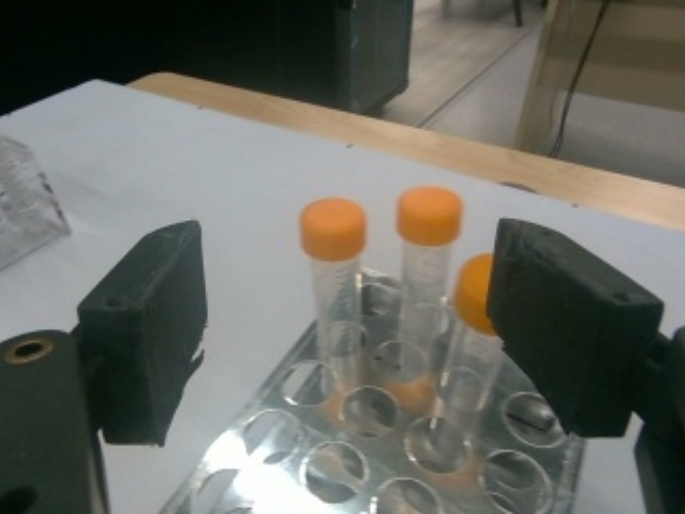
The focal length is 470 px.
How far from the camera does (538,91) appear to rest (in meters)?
1.472

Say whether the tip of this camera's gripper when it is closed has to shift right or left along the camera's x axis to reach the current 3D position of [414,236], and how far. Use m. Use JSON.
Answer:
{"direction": "right", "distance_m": 0.021}

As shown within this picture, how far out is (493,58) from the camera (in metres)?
2.722

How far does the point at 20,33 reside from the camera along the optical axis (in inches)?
34.23

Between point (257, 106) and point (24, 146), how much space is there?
1.036 feet

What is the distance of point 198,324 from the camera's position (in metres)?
0.095

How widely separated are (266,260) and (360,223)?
0.192 m

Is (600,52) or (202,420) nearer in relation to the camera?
(202,420)

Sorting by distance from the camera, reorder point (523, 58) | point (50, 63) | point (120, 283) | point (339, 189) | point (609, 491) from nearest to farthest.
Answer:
point (120, 283) < point (609, 491) < point (339, 189) < point (50, 63) < point (523, 58)

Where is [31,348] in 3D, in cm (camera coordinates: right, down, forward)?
(-4.6, 1.3, 6.5)

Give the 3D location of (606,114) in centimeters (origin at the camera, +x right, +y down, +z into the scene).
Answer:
(111.7, -60.5, 203.5)

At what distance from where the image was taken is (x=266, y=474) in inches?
5.52

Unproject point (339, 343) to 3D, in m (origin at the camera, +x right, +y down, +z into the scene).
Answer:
(-0.001, 0.032, 0.170)

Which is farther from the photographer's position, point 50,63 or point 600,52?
point 600,52

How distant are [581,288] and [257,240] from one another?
284 millimetres

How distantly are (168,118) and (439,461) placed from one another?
0.478 m

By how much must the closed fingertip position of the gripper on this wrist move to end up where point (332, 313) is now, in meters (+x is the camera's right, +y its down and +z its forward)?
(-0.005, 0.013, 0.049)

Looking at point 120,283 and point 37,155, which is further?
point 37,155

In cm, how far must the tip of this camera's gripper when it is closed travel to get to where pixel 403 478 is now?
6.8

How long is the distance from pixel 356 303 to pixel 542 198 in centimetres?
27.4

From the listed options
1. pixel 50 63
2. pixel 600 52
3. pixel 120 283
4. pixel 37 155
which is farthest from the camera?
pixel 600 52

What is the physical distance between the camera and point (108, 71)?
42.49 inches

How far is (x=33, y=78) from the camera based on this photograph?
0.920m

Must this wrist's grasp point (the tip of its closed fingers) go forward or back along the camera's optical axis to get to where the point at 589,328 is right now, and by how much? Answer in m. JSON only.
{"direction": "back", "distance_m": 0.036}

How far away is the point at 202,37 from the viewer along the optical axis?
1.344 metres

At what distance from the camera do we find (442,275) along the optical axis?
0.166 metres

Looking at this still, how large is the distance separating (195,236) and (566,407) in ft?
0.251
